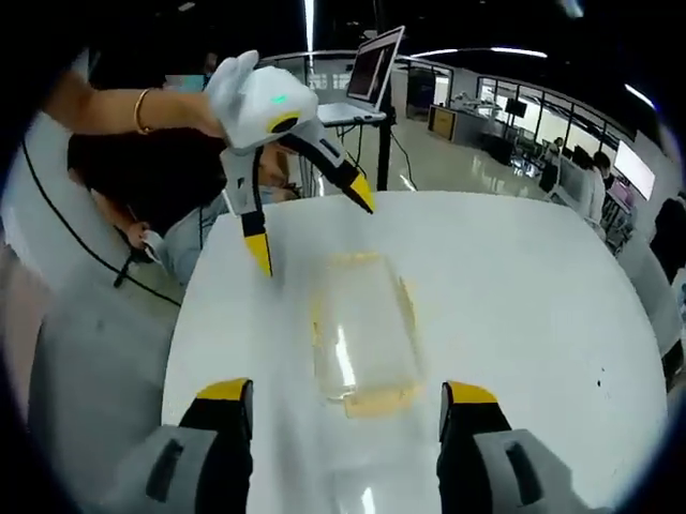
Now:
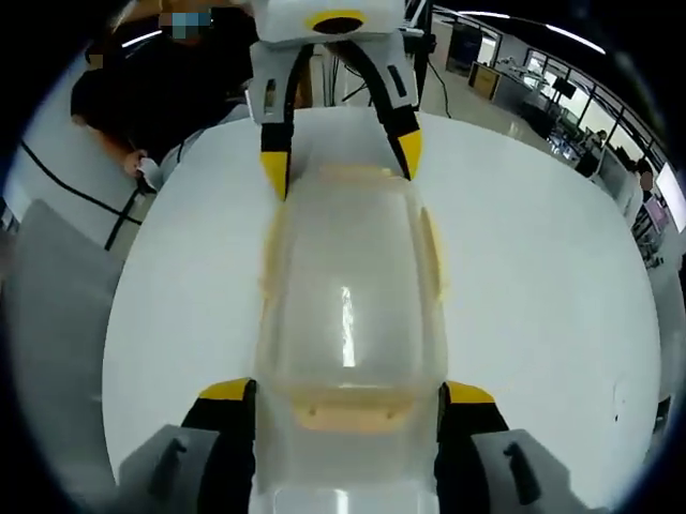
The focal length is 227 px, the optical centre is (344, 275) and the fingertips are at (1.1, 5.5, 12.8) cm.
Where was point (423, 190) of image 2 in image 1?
[398, 261]
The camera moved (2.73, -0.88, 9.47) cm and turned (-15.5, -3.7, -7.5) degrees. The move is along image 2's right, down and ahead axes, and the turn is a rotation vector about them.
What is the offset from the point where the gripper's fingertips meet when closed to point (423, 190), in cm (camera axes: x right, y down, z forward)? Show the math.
Same point in image 1: (398, 261)
Lens distortion: too large to triangulate
Estimated depth ≈ 19.1 cm
Right of the camera ≈ 7.4 cm
Down from the camera ≈ -8.0 cm
From the fingertips = (right, down, depth) − fingertips = (7.4, -8.0, 19.1) − (1.1, 5.5, 12.8) = (6.3, -13.5, 6.3) cm
Between the fingers? no
